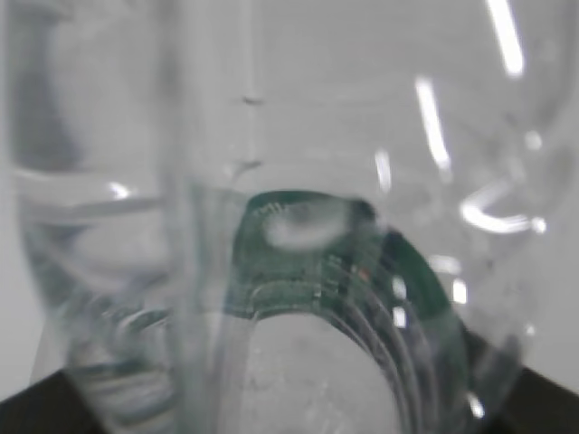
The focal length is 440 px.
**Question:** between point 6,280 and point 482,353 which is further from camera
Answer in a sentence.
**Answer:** In this photo, of point 6,280 and point 482,353, the more distant one is point 6,280.

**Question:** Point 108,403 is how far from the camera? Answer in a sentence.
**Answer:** The range from the camera to point 108,403 is 0.071m.

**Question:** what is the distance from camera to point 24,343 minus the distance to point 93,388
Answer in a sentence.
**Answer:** With point 93,388 set to zero depth, point 24,343 sits at 0.275m.

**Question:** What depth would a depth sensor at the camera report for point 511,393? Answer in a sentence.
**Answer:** The camera is separated from point 511,393 by 0.069m.

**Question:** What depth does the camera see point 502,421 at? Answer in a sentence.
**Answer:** Relative to the camera, point 502,421 sits at a depth of 0.062m.

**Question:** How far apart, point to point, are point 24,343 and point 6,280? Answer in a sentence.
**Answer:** The Euclidean distance from point 24,343 to point 6,280 measures 0.059m.

